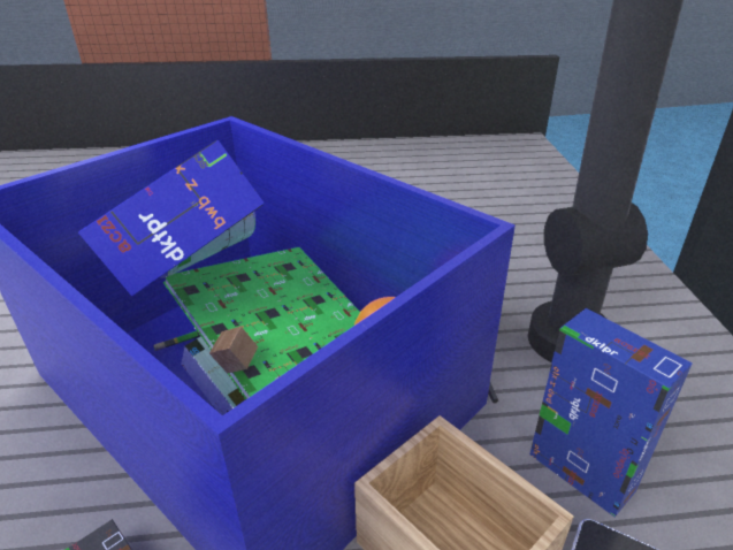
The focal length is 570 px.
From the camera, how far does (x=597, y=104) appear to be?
1.686 feet

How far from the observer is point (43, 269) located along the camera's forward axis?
16.86 inches

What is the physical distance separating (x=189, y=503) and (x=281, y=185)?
380 mm

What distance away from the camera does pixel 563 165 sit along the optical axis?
111.7 centimetres

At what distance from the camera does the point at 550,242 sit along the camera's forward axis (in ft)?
1.991

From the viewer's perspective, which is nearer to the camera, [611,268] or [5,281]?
[5,281]

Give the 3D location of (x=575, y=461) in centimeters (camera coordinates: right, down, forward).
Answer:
(18.9, 16.8, 50.0)

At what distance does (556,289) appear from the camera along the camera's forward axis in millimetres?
635

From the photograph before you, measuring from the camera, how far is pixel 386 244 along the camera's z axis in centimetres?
59.2

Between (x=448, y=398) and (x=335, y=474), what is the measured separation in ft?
0.482

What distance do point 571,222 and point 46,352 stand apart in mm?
528

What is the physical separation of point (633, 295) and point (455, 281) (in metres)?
0.441

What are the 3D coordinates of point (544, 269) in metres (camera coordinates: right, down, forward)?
(0.260, -0.007, 0.812)

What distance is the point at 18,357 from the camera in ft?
2.212

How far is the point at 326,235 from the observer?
0.658 m

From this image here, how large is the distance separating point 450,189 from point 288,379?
2.493 ft

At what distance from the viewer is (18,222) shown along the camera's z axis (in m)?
0.564

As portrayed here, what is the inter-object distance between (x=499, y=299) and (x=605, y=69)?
225 millimetres

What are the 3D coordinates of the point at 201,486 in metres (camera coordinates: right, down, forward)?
(-0.106, 0.137, 0.369)
